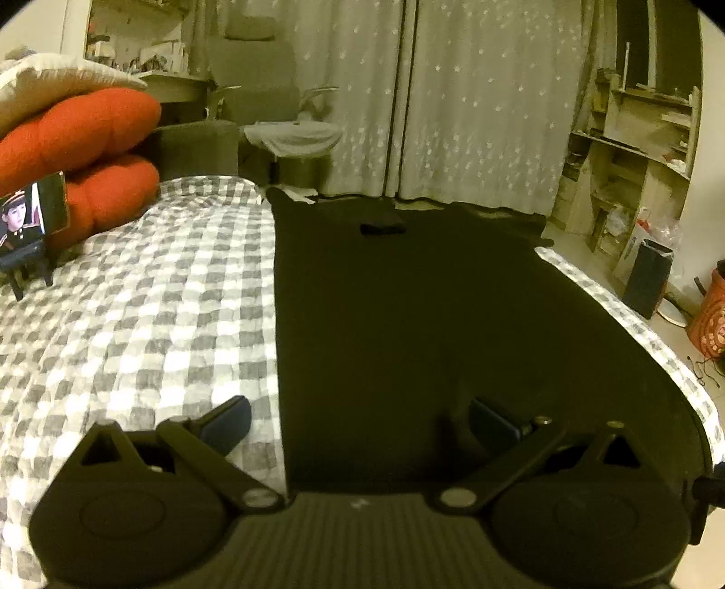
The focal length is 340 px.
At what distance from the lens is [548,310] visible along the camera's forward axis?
27.9cm

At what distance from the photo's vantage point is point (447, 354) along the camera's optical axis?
0.733 ft

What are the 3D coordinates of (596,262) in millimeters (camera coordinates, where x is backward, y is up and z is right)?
(-1598, 331, 1381)

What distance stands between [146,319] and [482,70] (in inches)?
83.35

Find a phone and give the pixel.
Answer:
(32, 218)

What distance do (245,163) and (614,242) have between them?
6.800 feet

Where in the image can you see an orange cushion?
(77,132)

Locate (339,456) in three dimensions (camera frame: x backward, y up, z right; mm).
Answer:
(-157, -67, -9)

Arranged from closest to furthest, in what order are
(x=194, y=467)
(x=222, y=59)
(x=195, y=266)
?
(x=194, y=467) < (x=195, y=266) < (x=222, y=59)

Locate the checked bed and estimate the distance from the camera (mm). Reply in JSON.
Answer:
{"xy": [136, 317], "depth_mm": 231}

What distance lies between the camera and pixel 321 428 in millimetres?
170

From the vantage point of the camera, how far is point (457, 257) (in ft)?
1.16

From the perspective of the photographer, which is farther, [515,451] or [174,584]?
[515,451]

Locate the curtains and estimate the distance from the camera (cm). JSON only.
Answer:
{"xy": [476, 100], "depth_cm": 159.5}

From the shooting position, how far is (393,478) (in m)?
0.15

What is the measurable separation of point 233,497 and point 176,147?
73.3cm

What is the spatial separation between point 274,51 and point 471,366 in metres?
1.90

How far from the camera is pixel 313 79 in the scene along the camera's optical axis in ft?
4.97

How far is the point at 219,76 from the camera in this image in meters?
1.19

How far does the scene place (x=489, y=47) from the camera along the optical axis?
4.573 feet

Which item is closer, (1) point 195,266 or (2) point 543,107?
(1) point 195,266
